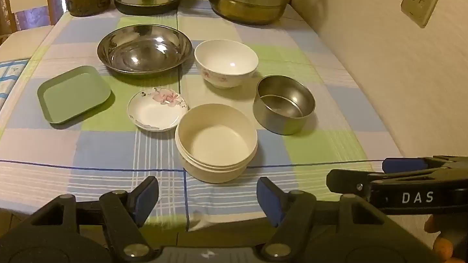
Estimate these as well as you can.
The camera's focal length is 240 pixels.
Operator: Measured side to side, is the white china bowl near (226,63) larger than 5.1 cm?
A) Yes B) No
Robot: A
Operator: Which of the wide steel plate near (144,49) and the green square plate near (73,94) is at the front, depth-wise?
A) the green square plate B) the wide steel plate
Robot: A
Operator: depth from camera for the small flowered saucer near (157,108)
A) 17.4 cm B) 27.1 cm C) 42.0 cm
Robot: C
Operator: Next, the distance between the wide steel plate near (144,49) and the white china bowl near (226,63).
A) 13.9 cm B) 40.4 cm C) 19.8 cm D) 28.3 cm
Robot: C
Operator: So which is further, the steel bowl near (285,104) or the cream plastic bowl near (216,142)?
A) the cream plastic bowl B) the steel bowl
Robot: B
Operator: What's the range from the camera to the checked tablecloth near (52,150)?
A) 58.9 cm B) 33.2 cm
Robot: B
